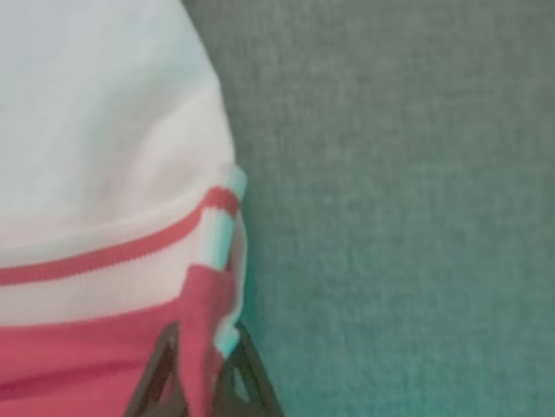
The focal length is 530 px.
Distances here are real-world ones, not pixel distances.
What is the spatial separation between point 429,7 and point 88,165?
7.5cm

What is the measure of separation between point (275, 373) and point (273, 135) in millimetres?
49

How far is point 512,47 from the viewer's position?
111 mm

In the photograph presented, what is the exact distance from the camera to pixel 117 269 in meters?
0.106

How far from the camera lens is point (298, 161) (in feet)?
0.364

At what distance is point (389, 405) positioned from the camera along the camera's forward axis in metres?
0.103

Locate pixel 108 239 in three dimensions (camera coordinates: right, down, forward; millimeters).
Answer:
(-35, 6, 107)

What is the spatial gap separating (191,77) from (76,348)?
6.2cm

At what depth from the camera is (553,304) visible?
0.339ft

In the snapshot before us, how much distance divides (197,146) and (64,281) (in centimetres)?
4.0

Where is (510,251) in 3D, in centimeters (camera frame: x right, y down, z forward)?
(4.3, 0.8, 10.5)

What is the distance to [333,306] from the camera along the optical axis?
0.106 meters

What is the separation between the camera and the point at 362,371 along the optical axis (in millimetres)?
104

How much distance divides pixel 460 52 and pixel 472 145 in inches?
0.71

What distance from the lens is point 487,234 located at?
106 mm

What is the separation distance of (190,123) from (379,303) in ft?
0.173

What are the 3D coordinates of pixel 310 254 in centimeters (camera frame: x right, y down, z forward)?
(0.6, 0.9, 10.8)

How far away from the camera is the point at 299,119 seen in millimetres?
112
